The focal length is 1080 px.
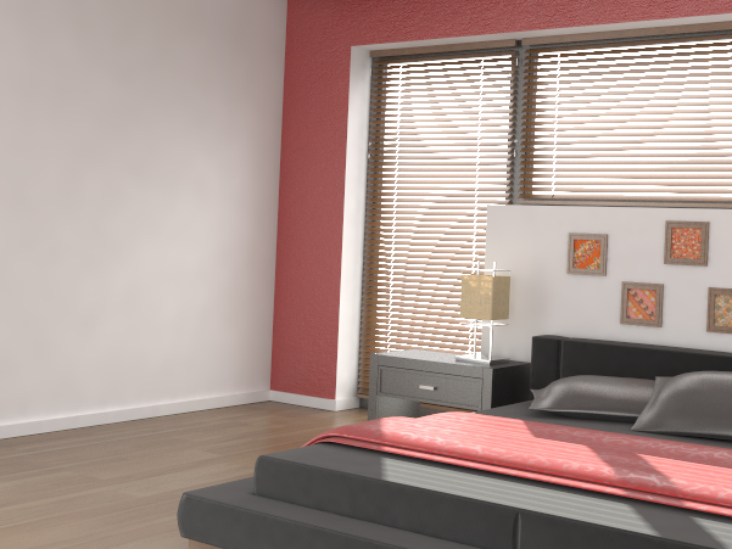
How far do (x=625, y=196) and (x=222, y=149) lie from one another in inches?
88.4

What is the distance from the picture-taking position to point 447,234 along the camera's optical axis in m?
5.99

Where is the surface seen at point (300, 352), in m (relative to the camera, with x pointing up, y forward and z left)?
(-0.46, 6.40, 0.39)

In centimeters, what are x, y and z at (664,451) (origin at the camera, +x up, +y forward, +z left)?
(-58, 360, -99)

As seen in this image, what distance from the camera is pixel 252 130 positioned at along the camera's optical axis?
6277 millimetres

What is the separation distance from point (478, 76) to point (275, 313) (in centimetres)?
187

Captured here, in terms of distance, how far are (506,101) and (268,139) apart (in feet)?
4.77

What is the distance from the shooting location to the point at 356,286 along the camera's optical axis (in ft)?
20.8

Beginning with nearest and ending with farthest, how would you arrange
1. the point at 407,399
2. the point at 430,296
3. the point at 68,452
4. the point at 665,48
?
the point at 68,452, the point at 665,48, the point at 407,399, the point at 430,296

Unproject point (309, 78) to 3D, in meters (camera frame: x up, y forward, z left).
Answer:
(1.16, 6.35, 0.33)

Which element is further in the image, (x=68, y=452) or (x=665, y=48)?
(x=665, y=48)

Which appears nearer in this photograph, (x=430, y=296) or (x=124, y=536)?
(x=124, y=536)

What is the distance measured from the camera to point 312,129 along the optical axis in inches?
250

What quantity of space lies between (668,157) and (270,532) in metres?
3.09

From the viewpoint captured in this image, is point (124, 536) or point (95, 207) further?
point (95, 207)

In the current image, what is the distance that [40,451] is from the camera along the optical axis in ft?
15.7

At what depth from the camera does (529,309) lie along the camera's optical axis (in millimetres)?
5393

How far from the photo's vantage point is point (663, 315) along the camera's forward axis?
4.98 m

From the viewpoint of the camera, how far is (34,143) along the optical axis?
5.07m

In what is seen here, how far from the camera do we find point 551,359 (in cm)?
511

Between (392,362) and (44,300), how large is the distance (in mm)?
1706

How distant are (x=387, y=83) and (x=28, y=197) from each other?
7.40 ft

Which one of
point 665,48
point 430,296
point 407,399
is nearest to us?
point 665,48
